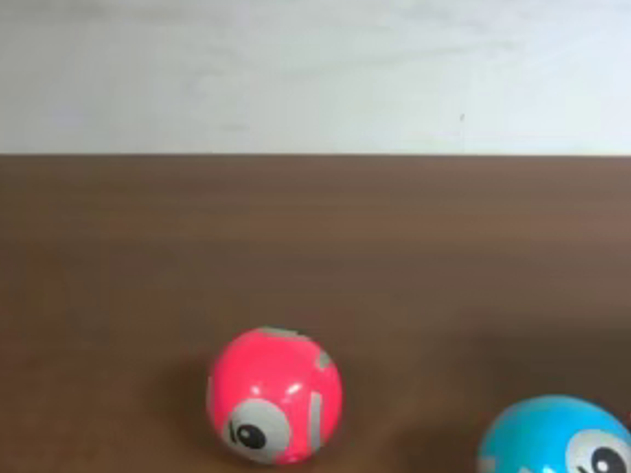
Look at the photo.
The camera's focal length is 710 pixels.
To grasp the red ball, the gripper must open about 0.055 metres.
